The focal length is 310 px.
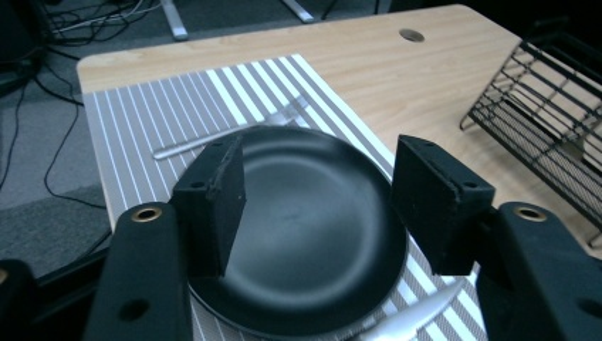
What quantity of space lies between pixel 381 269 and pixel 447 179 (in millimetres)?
204

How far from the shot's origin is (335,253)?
0.913 ft

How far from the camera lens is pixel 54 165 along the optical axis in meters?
1.057

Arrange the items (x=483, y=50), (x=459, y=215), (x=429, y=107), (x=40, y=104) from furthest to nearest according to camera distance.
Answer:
(x=40, y=104)
(x=483, y=50)
(x=429, y=107)
(x=459, y=215)

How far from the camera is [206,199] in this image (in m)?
0.072

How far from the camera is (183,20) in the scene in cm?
178.3

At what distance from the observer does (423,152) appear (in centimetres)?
9.1

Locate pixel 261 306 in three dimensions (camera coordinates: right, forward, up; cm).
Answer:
(-3.0, 23.7, -10.4)

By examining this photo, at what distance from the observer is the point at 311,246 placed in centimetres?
27.9

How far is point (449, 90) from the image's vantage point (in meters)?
0.482

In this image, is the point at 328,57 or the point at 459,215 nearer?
the point at 459,215

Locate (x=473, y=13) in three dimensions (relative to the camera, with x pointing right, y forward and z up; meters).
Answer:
(0.392, 0.696, 0.358)

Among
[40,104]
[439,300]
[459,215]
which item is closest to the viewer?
[459,215]

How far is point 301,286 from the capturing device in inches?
10.01

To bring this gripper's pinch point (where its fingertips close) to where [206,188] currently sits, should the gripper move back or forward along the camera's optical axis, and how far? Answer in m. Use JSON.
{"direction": "back", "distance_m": 0.035}

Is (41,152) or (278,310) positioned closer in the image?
(278,310)

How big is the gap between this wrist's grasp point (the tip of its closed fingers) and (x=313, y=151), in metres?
0.234

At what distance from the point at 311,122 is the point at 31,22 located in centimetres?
166.0

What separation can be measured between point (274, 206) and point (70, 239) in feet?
2.988

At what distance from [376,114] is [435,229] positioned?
1.171ft

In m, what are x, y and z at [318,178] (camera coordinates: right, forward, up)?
(0.019, 0.328, -0.008)

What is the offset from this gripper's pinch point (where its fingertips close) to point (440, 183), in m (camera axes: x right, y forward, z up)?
(0.031, -0.028, -0.008)

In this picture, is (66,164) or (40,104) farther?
(40,104)

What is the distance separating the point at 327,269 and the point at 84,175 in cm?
109.4

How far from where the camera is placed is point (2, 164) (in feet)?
3.397

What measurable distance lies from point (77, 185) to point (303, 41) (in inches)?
37.11

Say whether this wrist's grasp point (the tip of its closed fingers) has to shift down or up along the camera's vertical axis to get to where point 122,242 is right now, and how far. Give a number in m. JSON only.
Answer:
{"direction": "down", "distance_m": 0.019}
